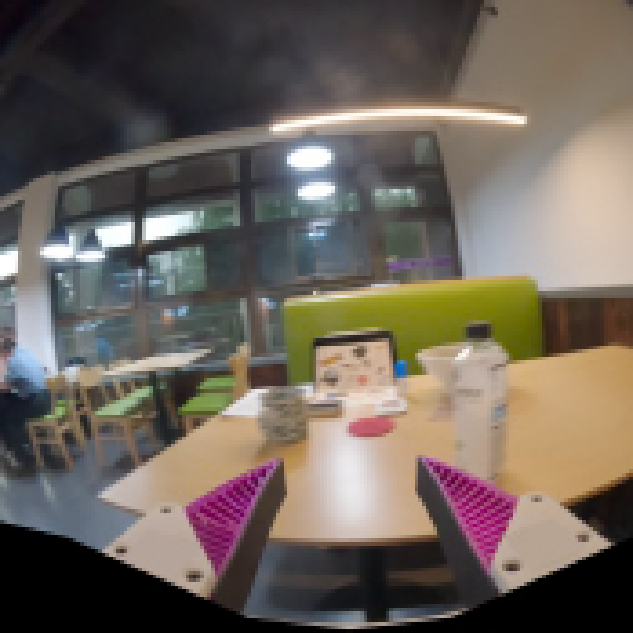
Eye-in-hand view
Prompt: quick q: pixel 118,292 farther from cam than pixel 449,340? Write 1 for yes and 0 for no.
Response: 1

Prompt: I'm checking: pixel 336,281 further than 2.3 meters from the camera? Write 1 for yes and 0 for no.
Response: 1

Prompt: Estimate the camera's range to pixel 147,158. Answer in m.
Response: 2.84

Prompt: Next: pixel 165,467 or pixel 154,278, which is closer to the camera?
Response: pixel 165,467

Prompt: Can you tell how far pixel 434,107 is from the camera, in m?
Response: 1.10

